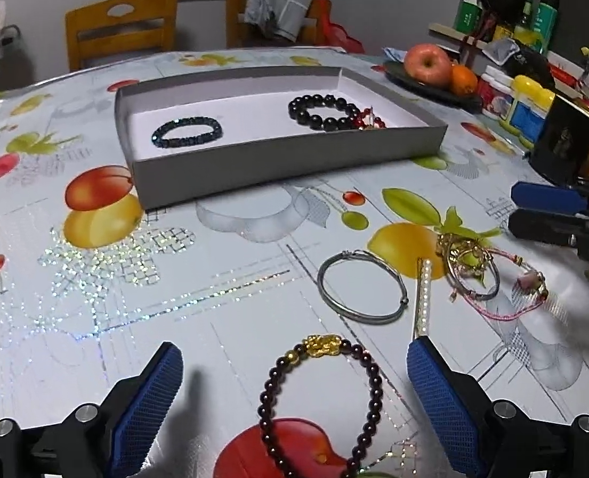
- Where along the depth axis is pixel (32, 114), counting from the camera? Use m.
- approximately 0.322 m
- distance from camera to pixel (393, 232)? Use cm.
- approximately 21.5 cm
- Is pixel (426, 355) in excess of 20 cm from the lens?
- nope
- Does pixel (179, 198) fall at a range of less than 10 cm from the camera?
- nope
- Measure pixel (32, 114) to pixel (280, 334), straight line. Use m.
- approximately 0.453 m
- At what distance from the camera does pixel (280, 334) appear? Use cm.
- approximately 14.8 cm
